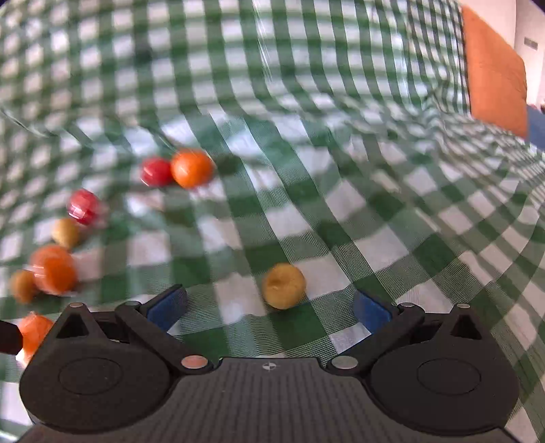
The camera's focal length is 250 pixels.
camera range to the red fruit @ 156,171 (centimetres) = 22
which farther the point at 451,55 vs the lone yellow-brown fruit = point at 451,55
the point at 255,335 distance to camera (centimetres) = 13
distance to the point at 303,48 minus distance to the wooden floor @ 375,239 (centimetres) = No wooden floor in this image.
